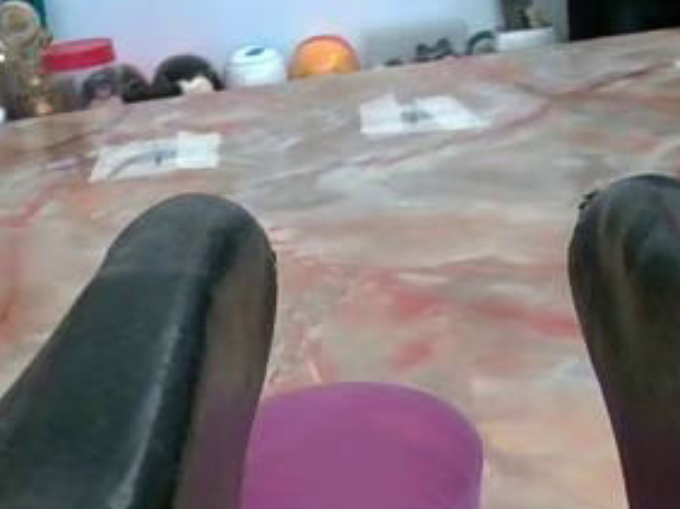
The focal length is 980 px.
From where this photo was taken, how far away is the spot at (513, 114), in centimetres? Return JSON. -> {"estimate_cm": 79.4}
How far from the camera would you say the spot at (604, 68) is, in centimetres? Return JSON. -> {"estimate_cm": 88.9}
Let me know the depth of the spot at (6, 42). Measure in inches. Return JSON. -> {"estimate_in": 54.9}
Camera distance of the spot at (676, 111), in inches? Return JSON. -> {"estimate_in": 29.1}
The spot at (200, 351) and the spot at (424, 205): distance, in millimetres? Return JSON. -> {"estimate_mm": 559}
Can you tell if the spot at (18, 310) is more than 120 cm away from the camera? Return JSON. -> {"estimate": false}
